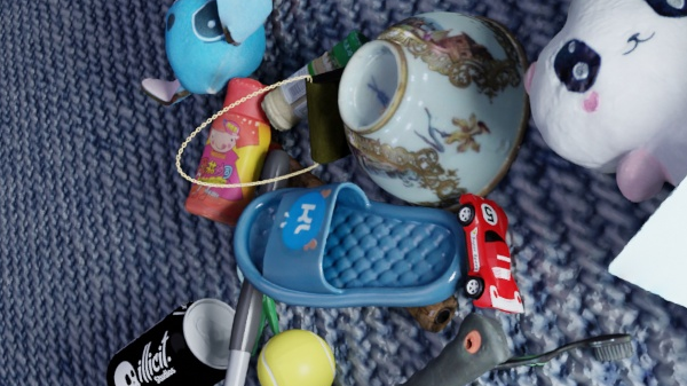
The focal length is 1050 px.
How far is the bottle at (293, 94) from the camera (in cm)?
92.1
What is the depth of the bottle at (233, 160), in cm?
96.9
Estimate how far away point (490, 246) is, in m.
0.743
